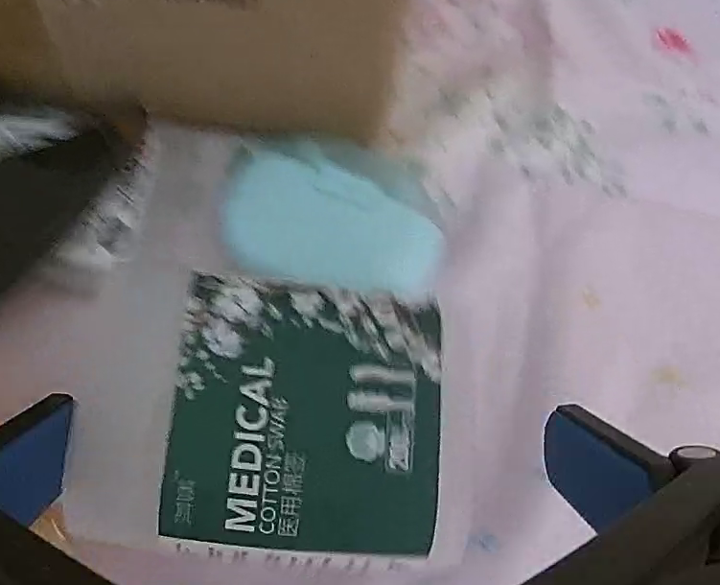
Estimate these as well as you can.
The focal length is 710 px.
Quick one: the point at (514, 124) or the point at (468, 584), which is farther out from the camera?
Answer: I'd go with the point at (514, 124).
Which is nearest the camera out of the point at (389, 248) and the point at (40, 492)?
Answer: The point at (40, 492) is closer.
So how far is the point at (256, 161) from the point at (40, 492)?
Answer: Around 4.4 inches.
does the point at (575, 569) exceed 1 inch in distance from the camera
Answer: Yep
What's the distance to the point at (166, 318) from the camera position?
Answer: The point at (166, 318) sits about 7.5 inches away.
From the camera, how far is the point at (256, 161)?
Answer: It's 7.6 inches away.
